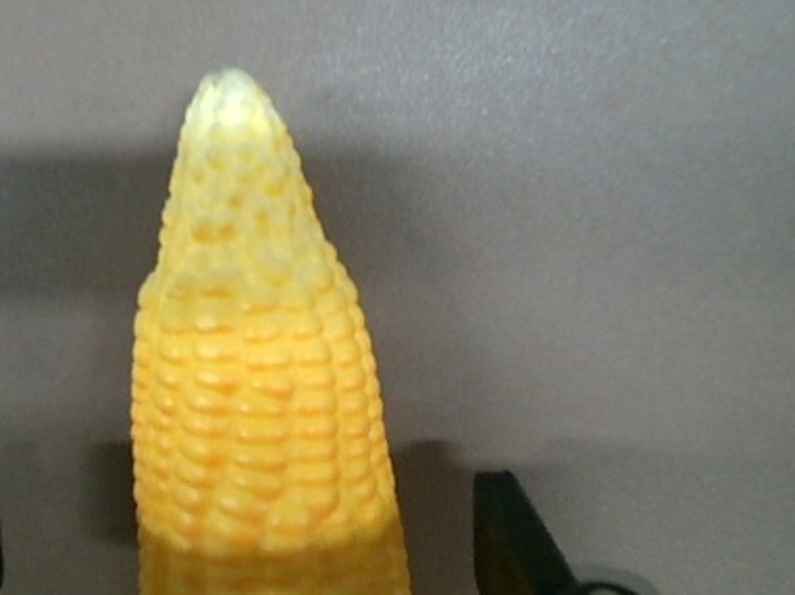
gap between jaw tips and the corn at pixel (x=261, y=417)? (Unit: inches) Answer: around 1.9 inches
